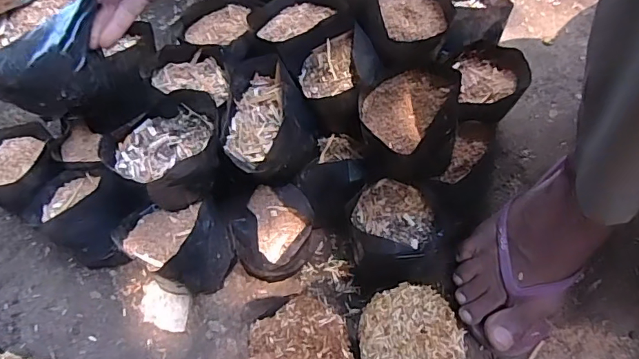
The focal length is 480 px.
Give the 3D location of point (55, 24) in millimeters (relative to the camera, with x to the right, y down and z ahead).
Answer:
(-202, -118, 366)

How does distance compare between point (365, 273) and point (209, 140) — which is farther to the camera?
point (365, 273)

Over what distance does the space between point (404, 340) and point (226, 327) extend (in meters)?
0.213

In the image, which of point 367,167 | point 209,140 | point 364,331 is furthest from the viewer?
point 367,167

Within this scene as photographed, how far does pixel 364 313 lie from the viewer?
42.5cm

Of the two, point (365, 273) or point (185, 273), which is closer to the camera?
point (185, 273)

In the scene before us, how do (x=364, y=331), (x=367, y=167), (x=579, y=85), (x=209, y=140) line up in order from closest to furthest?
(x=364, y=331)
(x=209, y=140)
(x=367, y=167)
(x=579, y=85)

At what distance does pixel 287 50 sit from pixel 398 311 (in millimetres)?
285

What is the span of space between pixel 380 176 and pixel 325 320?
6.41 inches

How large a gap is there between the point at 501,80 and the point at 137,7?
39.4 centimetres

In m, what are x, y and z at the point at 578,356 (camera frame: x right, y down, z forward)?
(0.261, 0.178, 0.488)

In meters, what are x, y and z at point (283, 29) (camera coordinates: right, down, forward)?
(-0.040, -0.168, 0.536)

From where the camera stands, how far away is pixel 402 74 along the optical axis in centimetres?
47.3

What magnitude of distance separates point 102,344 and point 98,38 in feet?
1.069

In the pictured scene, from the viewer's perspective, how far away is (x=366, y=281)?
1.771 feet

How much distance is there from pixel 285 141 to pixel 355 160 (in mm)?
83

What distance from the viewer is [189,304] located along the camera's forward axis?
1.761ft

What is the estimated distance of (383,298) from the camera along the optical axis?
428 mm

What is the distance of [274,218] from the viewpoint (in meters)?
0.503

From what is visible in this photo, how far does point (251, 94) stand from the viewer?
0.494 m

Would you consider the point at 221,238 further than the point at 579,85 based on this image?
No

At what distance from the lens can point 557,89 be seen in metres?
0.623

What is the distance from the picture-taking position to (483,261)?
0.507 meters
